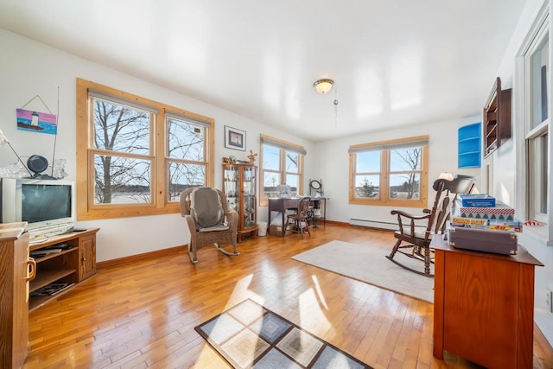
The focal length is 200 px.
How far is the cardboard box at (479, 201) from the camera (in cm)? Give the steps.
Edges: (459, 200), (495, 200)
True size: about 22.0 cm
Size in pixels = 495 - 459 = 36 px
Depth = focal length * true size / size in pixels = 200 * 22.0 / 36 = 122.2 cm
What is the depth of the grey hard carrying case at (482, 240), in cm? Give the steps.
Edges: (446, 236), (517, 244)
True size: about 39.7 cm
Size in pixels = sqrt((517 - 446)^2 + (244 - 236)^2) = 71 px
Depth = focal length * true size / size in pixels = 200 * 39.7 / 71 = 111.8 cm
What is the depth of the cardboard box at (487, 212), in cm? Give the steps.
Edges: (453, 209), (514, 211)
True size: about 35.7 cm
Size in pixels = sqrt((514 - 453)^2 + (211 - 209)^2) = 61 px
Depth = focal length * true size / size in pixels = 200 * 35.7 / 61 = 117.0 cm
